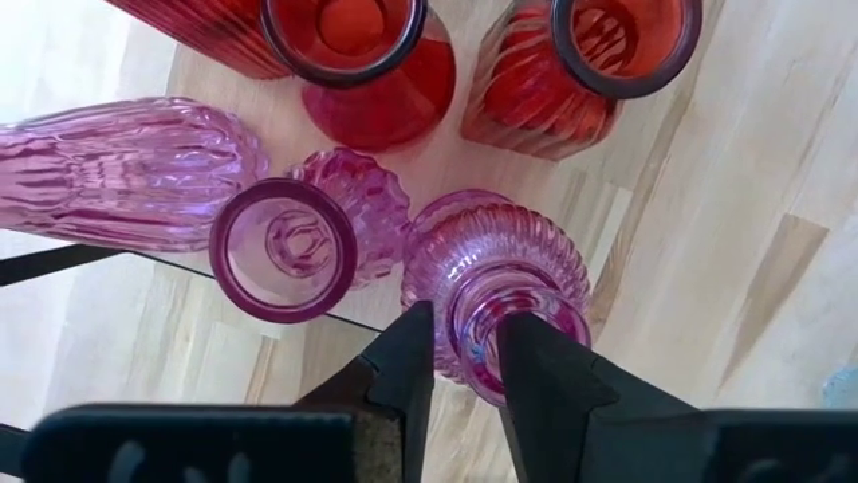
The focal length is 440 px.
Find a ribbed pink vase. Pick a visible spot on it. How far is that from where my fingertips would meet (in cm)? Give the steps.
Where the fingertips would meet: pixel (472, 321), depth ≈ 11.0 cm
Ribbed pink vase: pixel (124, 172), depth ≈ 14.0 cm
Forward = object depth - fingertip depth = 14.0 - 11.0 = 3.0 cm
Right of the fingertips ≈ -11.0 cm
Down from the fingertips ≈ -4.3 cm
Total distance = sqrt(forward^2 + right^2 + down^2) = sqrt(3.0^2 + (-11.0)^2 + (-4.3)^2) = 12.2 cm
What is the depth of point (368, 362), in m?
0.071
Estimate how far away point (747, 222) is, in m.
0.267
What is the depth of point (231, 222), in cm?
10.4
